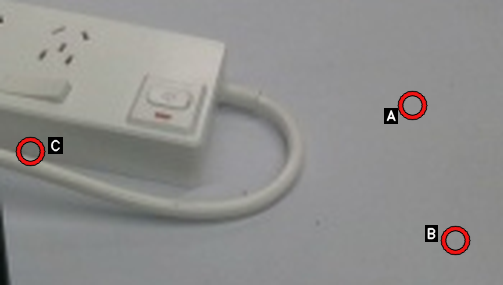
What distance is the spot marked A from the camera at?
about 353 mm
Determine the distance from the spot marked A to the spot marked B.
about 100 mm
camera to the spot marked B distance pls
about 275 mm
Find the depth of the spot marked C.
about 268 mm
